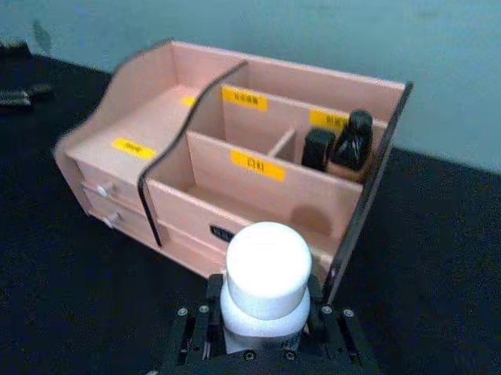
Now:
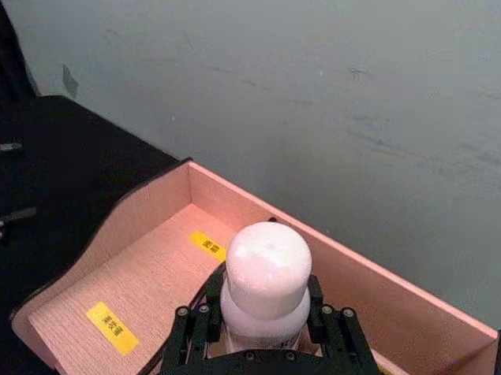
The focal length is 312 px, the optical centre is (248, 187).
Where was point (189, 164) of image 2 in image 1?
[172, 43]
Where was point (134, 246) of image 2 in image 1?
[138, 110]
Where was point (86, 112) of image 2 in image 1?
[63, 63]
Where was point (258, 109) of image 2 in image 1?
[221, 9]
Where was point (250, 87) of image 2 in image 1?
out of view
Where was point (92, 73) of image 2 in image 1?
[64, 20]
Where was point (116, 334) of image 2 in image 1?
[138, 151]
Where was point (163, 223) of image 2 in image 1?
[158, 97]
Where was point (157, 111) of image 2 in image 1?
[132, 41]
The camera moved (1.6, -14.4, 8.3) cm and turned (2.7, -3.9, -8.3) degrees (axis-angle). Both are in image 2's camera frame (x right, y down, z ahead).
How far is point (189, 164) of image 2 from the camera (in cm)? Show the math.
Same point in image 1: (172, 43)
Lens distortion: small
Corrected for the turn = (172, 43) rotated by (-2.7, 3.9, 8.3) degrees = (215, 54)
Disparity in y = 54 − 164 = -110 px
Pixels from centre = 54 − 187 = -133 px
Depth = (focal length × move down − pixels from centre × move ahead) ÷ disparity = (312 × (-14.4) − (-133) × 8.3) ÷ (-110) = (-4492.8 − (-1103.9)) ÷ (-110) = -3388.9 ÷ (-110) = 30.8 cm
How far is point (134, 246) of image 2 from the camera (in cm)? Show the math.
Same point in image 1: (138, 110)
Lens distortion: small
Corrected for the turn = (138, 110) rotated by (-2.7, 3.9, 8.3) degrees = (173, 114)
Disparity in y = 114 − 246 = -132 px
Pixels from centre = 114 − 187 = -73 px
Depth = (focal length × move down − pixels from centre × move ahead) ÷ disparity = (312 × (-14.4) − (-73) × 8.3) ÷ (-132) = (-4492.8 − (-605.9)) ÷ (-132) = -3886.9 ÷ (-132) = 29.4 cm
